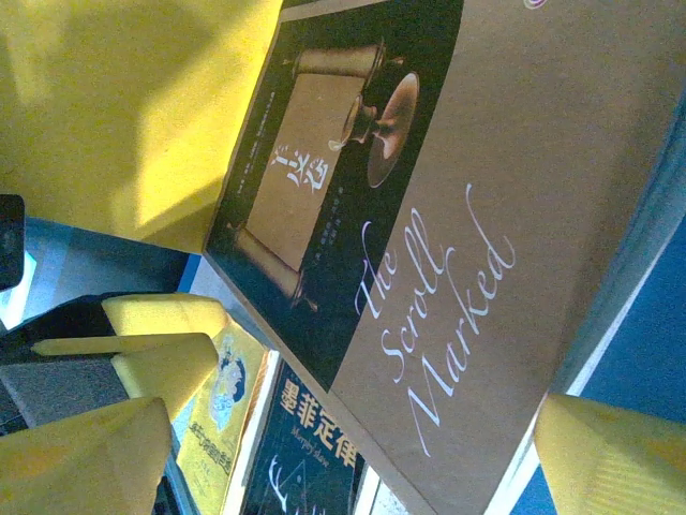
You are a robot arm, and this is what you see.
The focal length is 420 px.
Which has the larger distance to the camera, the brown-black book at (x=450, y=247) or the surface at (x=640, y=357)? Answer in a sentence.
The surface at (x=640, y=357) is more distant.
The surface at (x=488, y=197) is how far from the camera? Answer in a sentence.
I'd estimate 4.1 inches.
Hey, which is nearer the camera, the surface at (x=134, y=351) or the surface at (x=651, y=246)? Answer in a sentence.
The surface at (x=651, y=246) is nearer.
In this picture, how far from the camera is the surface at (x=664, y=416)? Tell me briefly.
Roughly 7.4 inches from the viewpoint.
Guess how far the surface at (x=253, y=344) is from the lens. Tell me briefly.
Estimated at 17.6 inches.
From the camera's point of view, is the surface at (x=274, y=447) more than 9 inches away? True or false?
True
